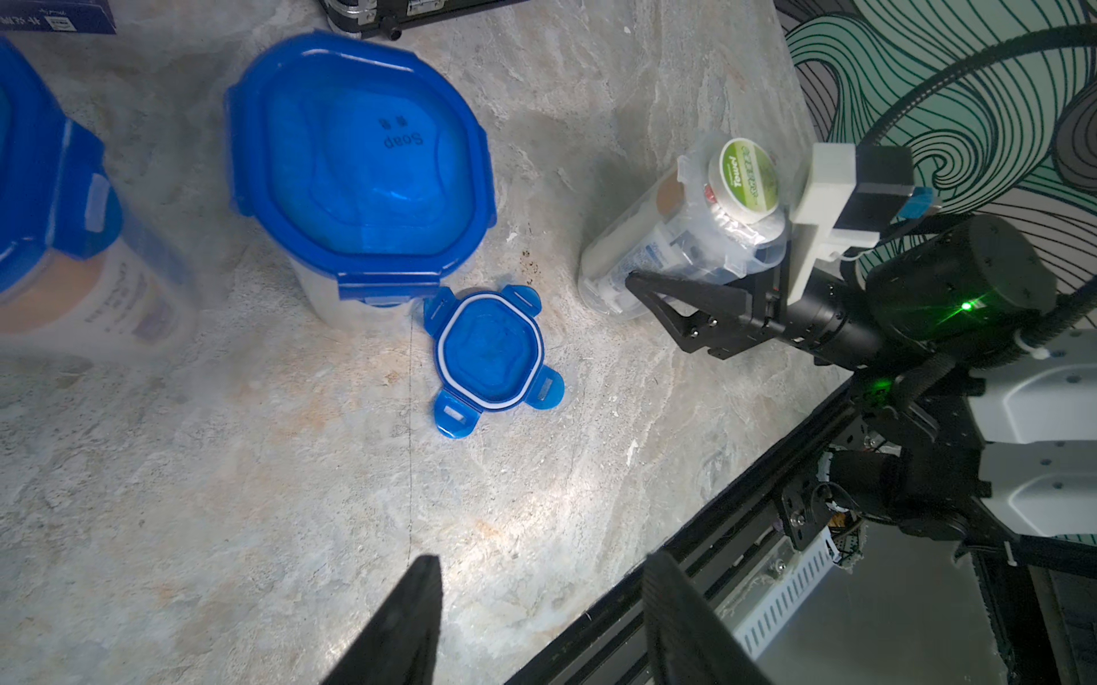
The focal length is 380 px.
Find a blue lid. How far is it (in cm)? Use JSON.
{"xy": [360, 141], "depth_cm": 13.3}
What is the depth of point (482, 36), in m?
0.324
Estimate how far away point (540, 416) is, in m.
0.307
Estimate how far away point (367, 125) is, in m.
0.134
